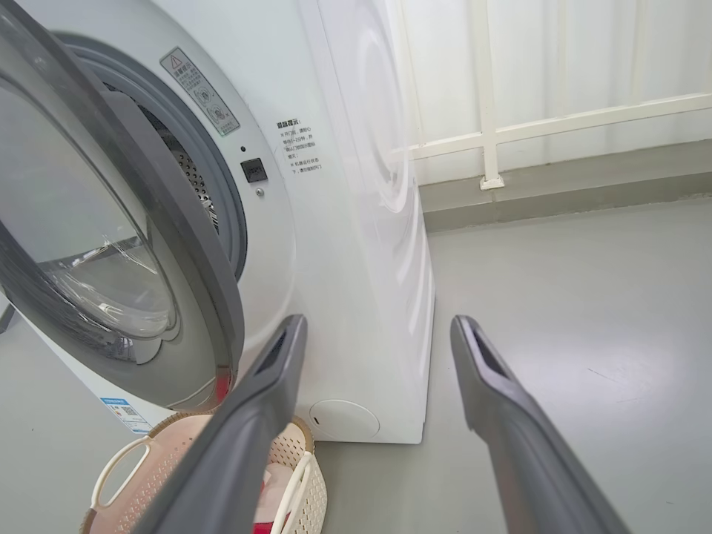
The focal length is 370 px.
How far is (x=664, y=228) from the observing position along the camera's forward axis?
3.058 feet

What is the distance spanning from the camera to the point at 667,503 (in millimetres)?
421

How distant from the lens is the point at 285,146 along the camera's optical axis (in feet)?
1.15

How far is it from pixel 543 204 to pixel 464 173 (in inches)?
12.90

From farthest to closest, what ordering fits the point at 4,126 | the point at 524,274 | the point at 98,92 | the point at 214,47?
the point at 524,274 → the point at 4,126 → the point at 214,47 → the point at 98,92

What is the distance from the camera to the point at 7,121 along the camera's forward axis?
1.333 feet

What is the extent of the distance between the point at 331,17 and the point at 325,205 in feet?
0.56

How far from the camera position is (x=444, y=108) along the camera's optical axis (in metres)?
1.25

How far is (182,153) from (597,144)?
4.483 ft

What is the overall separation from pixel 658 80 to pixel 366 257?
123.2cm

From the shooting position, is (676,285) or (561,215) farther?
(561,215)

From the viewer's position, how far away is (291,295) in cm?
44.5

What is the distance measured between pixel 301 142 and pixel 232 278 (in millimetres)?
140

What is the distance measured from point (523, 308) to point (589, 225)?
17.04 inches

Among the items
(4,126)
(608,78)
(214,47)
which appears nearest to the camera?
(214,47)

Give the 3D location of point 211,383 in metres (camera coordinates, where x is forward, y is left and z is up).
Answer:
(0.376, 0.153, -0.122)

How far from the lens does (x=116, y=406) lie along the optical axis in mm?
700

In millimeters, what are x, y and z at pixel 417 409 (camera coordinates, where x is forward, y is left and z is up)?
(554, -96, -225)

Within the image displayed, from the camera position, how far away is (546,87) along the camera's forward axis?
115.7cm

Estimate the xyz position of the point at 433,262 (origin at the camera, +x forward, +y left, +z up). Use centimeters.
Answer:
(110.0, -23.3, 1.3)

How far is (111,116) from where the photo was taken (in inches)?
9.27

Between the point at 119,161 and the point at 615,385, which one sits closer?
the point at 119,161

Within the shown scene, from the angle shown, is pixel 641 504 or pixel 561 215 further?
pixel 561 215
